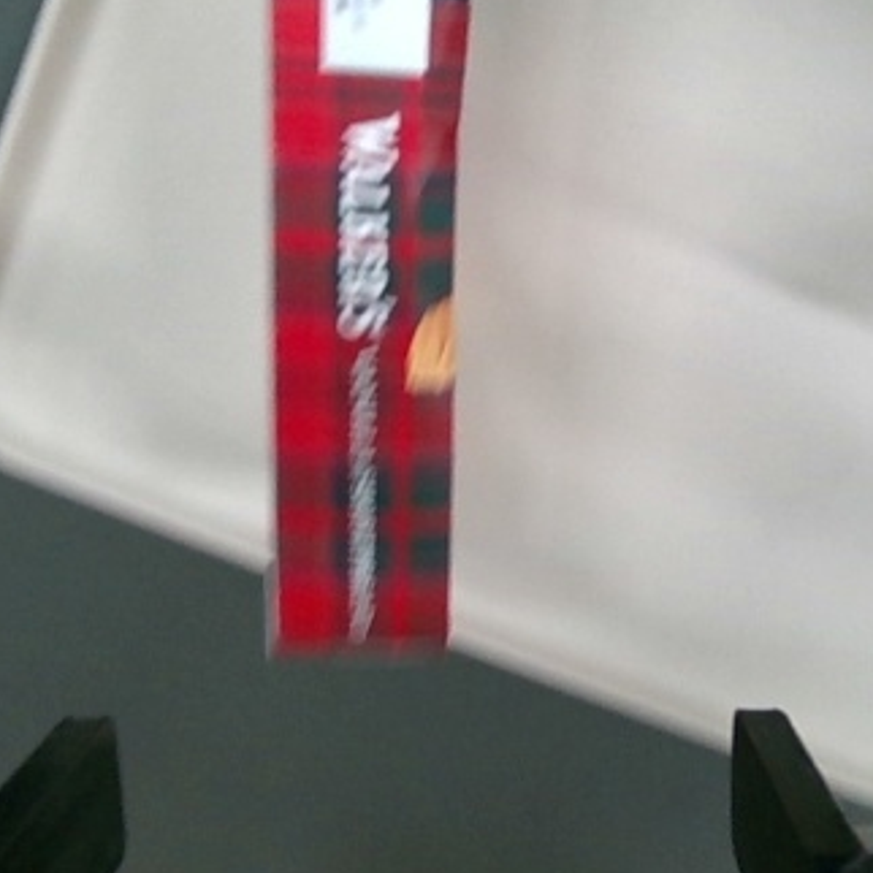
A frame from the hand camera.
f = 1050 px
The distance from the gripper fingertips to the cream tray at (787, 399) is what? ~20.6 cm
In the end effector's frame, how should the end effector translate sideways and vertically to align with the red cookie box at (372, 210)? 1.2 cm left / 7.8 cm up
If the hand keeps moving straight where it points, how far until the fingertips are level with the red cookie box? ~6.3 cm
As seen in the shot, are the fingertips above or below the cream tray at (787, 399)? below
